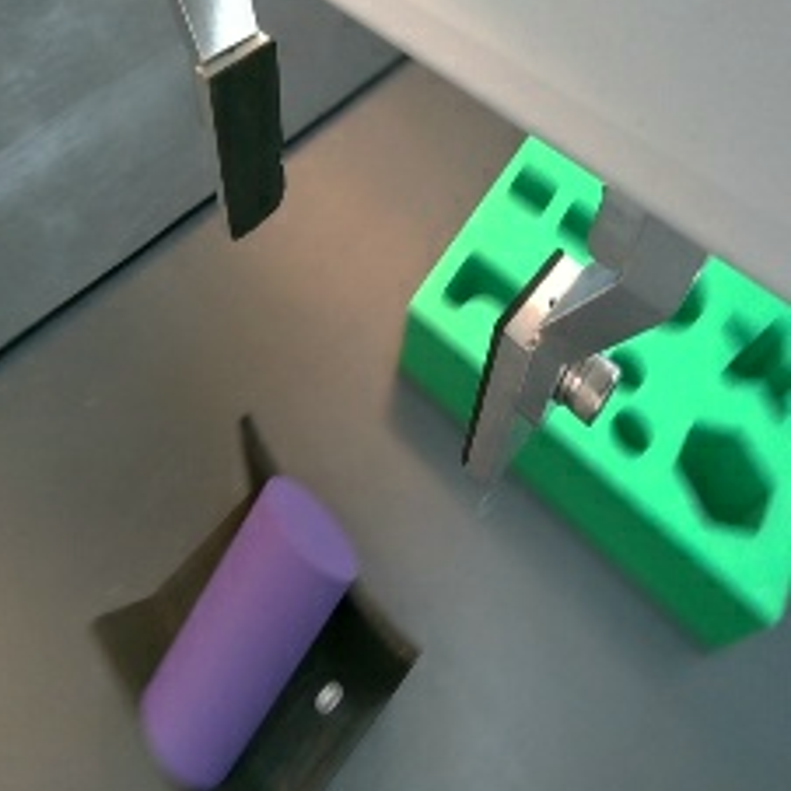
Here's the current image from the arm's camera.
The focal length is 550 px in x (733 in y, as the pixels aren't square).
Question: How broad is the purple cylinder peg at (285, 572)?
A. 19 cm B. 40 cm C. 5 cm D. 10 cm
Answer: C

Question: Tell me the distance from the viewpoint to the purple cylinder peg at (285, 572).
A. 64 cm B. 22 cm C. 37 cm D. 109 cm
Answer: B

